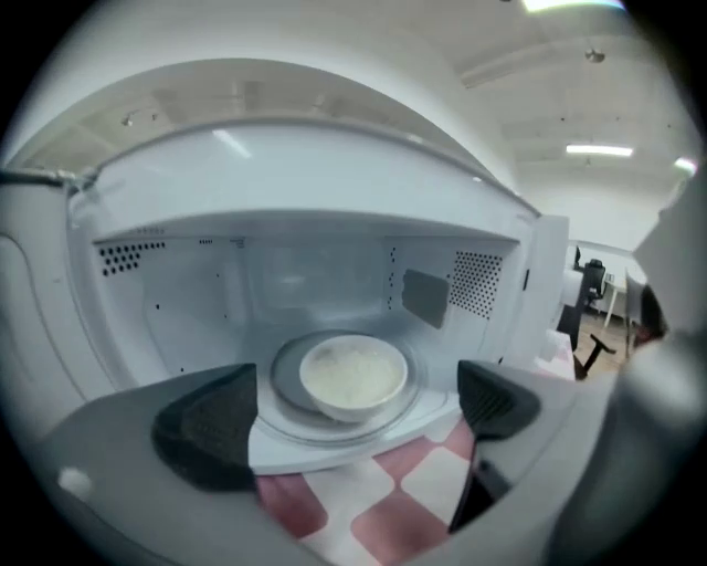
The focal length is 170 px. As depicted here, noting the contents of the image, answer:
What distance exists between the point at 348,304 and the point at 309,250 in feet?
0.449

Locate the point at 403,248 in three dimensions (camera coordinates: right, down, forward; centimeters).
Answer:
(8.8, -6.3, 29.4)

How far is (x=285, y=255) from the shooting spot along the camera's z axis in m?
0.291

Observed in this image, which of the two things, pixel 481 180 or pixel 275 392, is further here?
pixel 275 392

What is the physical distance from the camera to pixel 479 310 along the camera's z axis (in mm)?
149

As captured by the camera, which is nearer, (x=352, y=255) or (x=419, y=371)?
(x=419, y=371)

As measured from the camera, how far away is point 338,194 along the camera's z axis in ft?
0.214

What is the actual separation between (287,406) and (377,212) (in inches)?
7.71

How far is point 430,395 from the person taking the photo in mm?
163

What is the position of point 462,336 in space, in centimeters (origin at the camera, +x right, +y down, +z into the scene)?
(12.4, 6.3, 17.0)

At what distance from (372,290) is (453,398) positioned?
9.91 inches

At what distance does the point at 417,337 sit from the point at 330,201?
25.2cm

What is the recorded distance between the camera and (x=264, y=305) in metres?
0.298

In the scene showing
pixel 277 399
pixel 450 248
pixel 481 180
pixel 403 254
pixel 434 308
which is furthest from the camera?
pixel 403 254

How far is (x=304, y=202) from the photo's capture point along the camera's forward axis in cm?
6.3

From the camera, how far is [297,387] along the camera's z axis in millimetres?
173

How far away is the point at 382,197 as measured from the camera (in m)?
0.070

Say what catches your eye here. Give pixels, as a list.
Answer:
- white bowl [354,377]
- glass turntable [289,387]
